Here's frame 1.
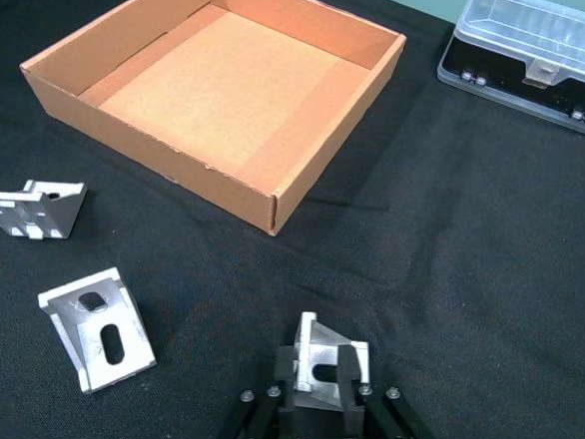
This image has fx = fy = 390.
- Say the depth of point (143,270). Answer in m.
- 0.227 m
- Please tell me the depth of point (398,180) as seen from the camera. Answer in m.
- 0.286 m
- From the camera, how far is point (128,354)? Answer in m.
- 0.195 m
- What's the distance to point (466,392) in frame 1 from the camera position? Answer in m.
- 0.207 m
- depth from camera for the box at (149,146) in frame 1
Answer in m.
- 0.243 m
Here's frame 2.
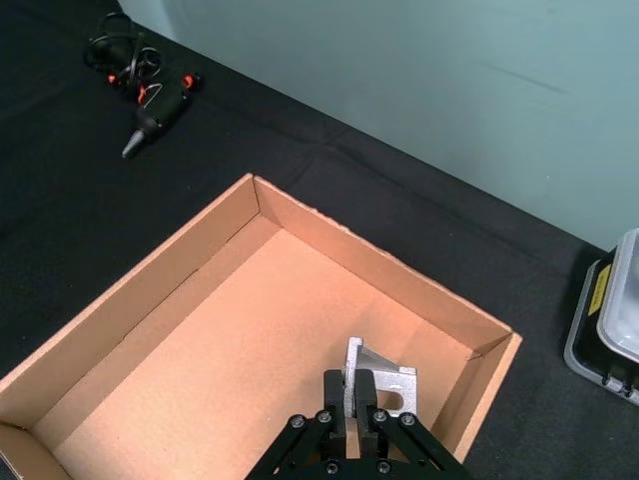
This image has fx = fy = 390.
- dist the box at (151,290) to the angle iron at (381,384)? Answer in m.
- 0.161 m
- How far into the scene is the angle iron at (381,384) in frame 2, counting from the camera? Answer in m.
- 0.160 m
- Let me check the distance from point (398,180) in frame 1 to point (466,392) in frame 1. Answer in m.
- 0.144 m
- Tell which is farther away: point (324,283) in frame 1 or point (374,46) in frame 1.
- Point (374,46) in frame 1
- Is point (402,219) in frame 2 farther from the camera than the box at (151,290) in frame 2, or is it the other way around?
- Point (402,219) in frame 2
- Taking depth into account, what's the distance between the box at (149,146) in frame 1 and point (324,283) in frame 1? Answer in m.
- 0.137 m
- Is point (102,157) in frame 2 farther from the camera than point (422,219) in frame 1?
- Yes
